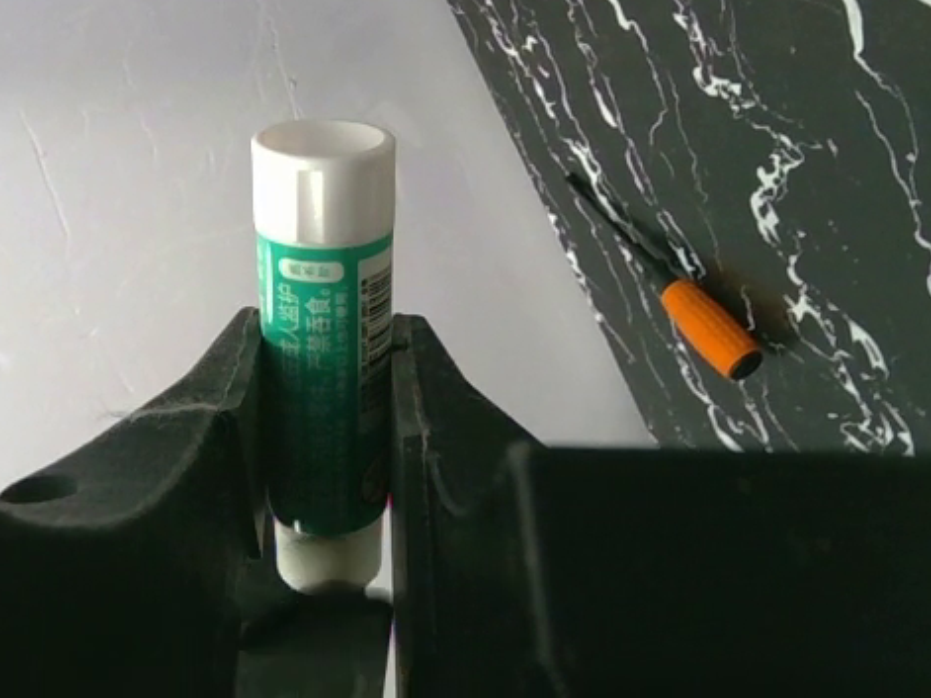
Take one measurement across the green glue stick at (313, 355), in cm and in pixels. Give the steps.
True span ≈ 1.7 cm
Opposite edges: (263, 355), (386, 355)
Span in pixels = 386 − 263 = 123 px
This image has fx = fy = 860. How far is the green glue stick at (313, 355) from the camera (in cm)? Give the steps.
Distance = focal length × true span / span in pixels = 860 × 1.7 / 123 = 11.9 cm
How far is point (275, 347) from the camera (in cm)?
12.2
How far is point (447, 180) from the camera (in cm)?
69.2
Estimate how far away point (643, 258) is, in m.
0.54
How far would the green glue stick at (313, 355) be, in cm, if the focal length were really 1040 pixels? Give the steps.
Distance = focal length × true span / span in pixels = 1040 × 1.7 / 123 = 14.4 cm
